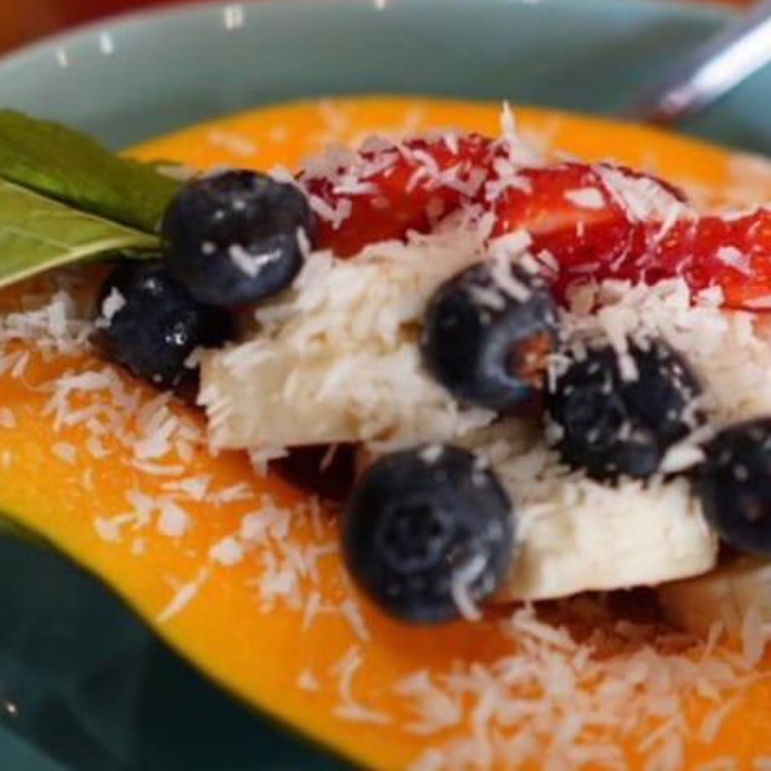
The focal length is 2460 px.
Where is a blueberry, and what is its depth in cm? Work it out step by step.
Pixel: (428, 532)
Edges: (406, 619), (447, 446)
Size in pixels = √((447 - 406)² + (619 - 446)²) = 178 px
Real size ≈ 1.6 cm
Depth = focal length × real size / size in pixels = 2460 × 1.6 / 178 = 22.1 cm
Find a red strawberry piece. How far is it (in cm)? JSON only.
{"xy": [747, 251], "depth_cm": 24.5}
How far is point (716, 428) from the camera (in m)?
0.228
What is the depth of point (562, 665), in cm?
22.8
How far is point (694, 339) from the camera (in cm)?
23.4
